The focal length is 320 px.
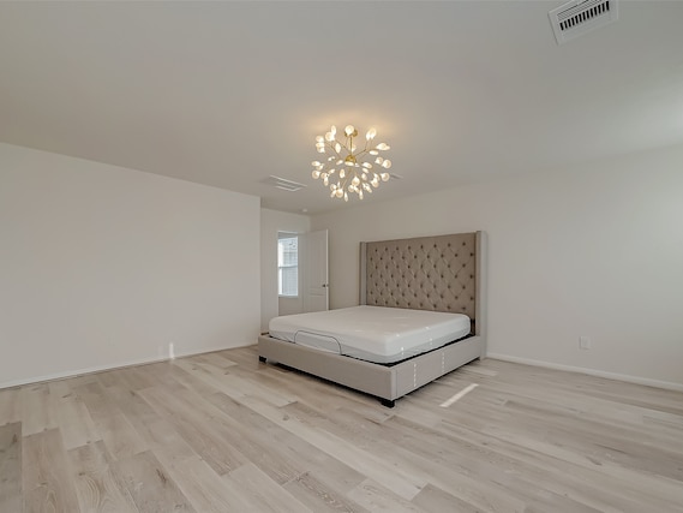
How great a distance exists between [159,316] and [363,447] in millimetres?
3150

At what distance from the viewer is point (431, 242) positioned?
463 cm

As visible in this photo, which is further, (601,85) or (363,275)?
(363,275)

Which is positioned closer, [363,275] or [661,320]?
[661,320]

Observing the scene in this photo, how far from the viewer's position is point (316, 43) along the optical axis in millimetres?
1706

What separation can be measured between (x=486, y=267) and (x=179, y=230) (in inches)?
160

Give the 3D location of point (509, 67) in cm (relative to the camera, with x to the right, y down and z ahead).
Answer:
(99, -112, 193)

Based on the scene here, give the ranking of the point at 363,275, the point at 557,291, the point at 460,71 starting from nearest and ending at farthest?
1. the point at 460,71
2. the point at 557,291
3. the point at 363,275

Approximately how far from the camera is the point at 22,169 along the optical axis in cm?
314

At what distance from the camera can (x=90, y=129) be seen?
2.73m

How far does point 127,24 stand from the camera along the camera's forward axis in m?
1.57

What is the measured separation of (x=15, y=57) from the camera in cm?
181

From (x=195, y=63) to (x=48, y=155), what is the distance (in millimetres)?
2610

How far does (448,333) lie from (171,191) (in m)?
3.86

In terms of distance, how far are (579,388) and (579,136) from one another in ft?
7.72

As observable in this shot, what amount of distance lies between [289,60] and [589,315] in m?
3.84

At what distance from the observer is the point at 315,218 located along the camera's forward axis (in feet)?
21.8

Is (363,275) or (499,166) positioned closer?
(499,166)

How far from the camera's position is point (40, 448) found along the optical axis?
206 centimetres

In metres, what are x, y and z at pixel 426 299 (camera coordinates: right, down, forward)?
(1.22, 0.62, 4.64)

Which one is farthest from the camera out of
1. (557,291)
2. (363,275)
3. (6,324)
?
(363,275)

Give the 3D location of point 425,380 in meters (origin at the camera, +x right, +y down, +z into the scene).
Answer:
(0.79, 1.16, 3.04)

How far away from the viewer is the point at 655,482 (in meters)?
1.76
